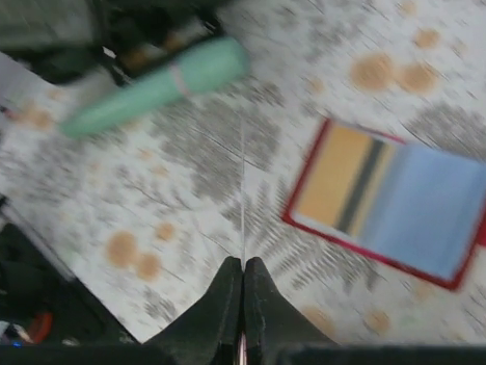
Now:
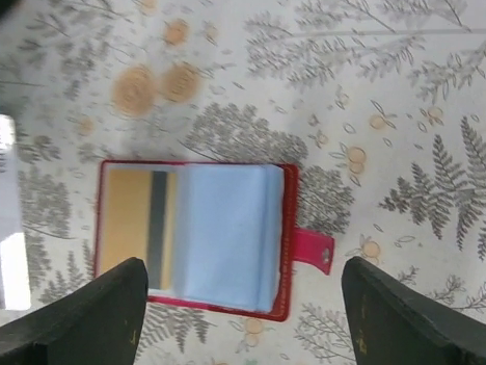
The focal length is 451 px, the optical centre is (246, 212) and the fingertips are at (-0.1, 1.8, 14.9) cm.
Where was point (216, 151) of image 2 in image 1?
[434, 140]
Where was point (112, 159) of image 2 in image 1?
[335, 120]
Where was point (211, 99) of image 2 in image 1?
[442, 98]
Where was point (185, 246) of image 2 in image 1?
[384, 207]
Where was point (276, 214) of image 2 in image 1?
[480, 204]
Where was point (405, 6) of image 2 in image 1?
out of view
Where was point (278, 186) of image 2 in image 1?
out of view
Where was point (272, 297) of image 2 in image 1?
[454, 269]
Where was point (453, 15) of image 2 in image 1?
out of view
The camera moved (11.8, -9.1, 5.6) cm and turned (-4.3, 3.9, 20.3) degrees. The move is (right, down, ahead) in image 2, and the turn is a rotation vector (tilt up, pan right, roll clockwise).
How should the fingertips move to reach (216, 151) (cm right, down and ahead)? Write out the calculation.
Match in image 1: (434, 140)
Lens distortion: small
With the camera's turn undone = (434, 140) rotated by (4.3, -3.9, -20.3) degrees = (361, 52)
Parallax in x = 361 − 216 = 145 px
Pixels from centre = 361 − 246 = 115 px
Depth = (focal length × move right − pixels from centre × move ahead) ÷ parallax = (451 × 11.8 − 115 × 5.6) ÷ 145 = (5321.8 − 644) ÷ 145 = 4677.8 ÷ 145 = 32.3 cm
Right of the camera = (x − centre x) × depth ÷ focal length = (216 − 246) × 32.3 ÷ 451 = -2.1 cm
Down from the camera = (y − centre y) × depth ÷ focal length = (151 − 212) × 32.3 ÷ 451 = -4.4 cm
Offset = (right, down, depth) − fingertips = (-2.1, -4.4, 32.3) − (-0.1, 1.8, 14.9) = (-2.0, -6.2, 17.4) cm
Between the fingers? no
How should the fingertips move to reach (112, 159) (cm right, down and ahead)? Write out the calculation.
Match in image 1: (335, 120)
Lens distortion: small
With the camera's turn undone = (335, 120) rotated by (4.3, -3.9, -20.3) degrees = (262, 65)
Parallax in x = 262 − 112 = 150 px
Pixels from centre = 262 − 246 = 16 px
Depth = (focal length × move right − pixels from centre × move ahead) ÷ parallax = (451 × 11.8 − 16 × 5.6) ÷ 150 = (5321.8 − 89.6) ÷ 150 = 5232.2 ÷ 150 = 34.9 cm
Right of the camera = (x − centre x) × depth ÷ focal length = (112 − 246) × 34.9 ÷ 451 = -10.4 cm
Down from the camera = (y − centre y) × depth ÷ focal length = (159 − 212) × 34.9 ÷ 451 = -4.1 cm
Offset = (right, down, depth) − fingertips = (-10.4, -4.1, 34.9) − (-0.1, 1.8, 14.9) = (-10.3, -5.9, 20.0) cm
Between the fingers? no
